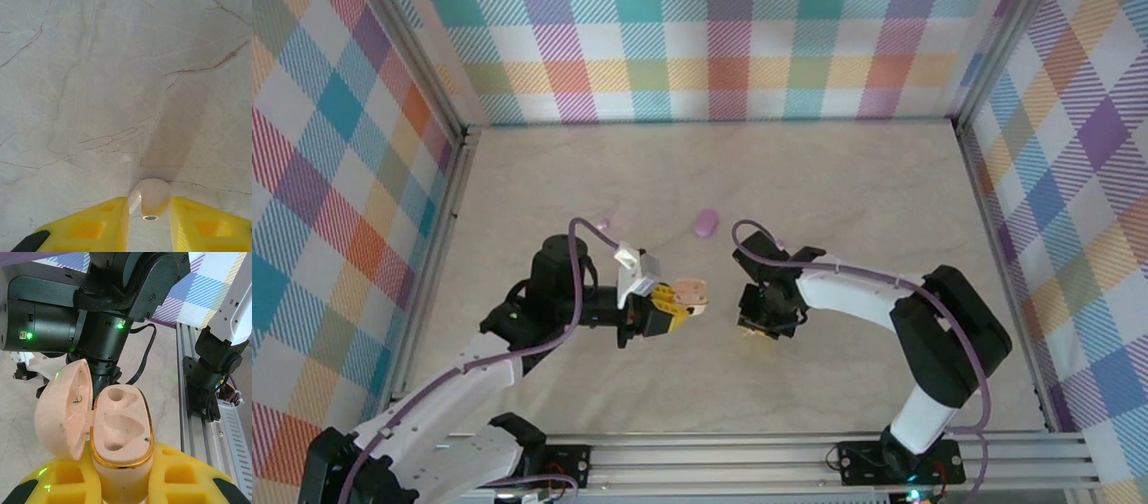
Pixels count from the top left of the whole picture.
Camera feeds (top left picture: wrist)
The separation between the fingertips and the cream-white earbud at (150, 192) measures 0.3 inches.
